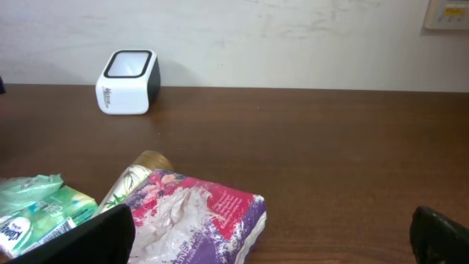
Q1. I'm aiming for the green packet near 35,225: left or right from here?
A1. Left

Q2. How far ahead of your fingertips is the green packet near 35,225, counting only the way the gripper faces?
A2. About 11.7 centimetres

